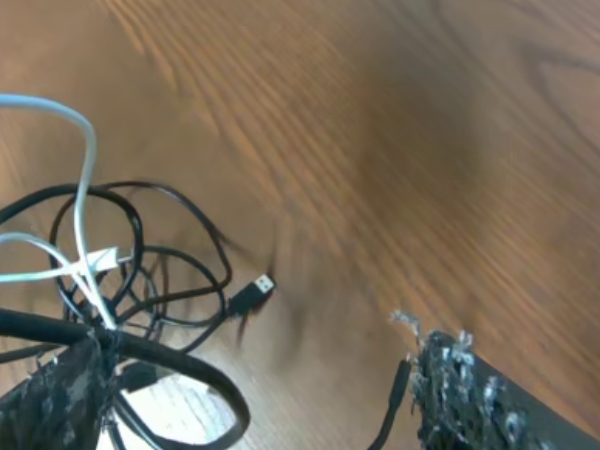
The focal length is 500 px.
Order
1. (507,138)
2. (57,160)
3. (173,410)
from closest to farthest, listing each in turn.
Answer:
1. (173,410)
2. (507,138)
3. (57,160)

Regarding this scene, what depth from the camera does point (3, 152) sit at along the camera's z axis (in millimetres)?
478

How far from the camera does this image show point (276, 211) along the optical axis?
424 mm

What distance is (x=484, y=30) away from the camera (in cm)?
45.7

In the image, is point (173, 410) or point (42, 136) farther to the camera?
point (42, 136)

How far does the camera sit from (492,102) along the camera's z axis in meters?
0.43

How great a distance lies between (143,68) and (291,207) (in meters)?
0.22

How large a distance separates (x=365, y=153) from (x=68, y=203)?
0.27 m

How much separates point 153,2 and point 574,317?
1.591 feet

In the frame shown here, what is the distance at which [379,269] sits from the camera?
0.40 meters

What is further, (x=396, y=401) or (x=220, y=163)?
(x=220, y=163)

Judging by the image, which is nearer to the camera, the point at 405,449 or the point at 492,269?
the point at 405,449

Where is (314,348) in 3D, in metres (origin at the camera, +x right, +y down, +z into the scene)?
(0.010, 0.093, 0.385)

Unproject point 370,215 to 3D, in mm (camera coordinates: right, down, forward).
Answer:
(56, -8, 414)

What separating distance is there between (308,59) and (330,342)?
10.17 inches

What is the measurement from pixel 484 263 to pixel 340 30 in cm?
25.1

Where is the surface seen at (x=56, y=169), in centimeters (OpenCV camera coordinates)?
(-23.7, -5.4, 46.4)

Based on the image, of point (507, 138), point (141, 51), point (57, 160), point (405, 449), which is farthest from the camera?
point (141, 51)

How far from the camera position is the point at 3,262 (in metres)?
0.44

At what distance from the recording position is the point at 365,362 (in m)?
0.38

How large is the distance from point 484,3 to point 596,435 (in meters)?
0.36

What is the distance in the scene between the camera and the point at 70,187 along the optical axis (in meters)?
0.45

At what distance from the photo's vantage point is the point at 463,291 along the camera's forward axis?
15.23 inches
